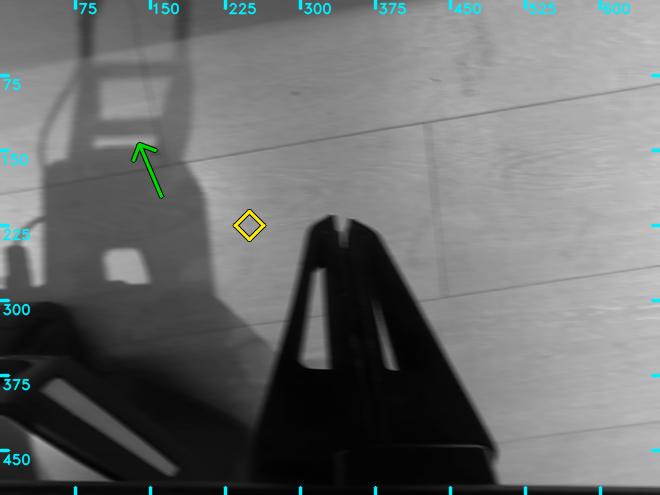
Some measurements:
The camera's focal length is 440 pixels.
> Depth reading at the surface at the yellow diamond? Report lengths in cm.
50.1cm or so.
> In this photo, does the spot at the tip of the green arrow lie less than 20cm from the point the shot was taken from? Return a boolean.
False
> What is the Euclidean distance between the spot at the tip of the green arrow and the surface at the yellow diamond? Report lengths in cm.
Around 15.2cm, point to point.
